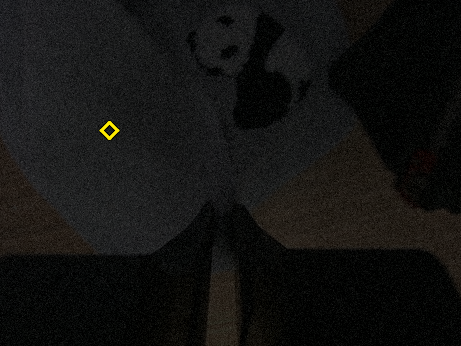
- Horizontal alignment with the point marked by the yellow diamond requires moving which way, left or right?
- left
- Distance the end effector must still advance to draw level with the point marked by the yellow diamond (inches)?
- 1.8 inches
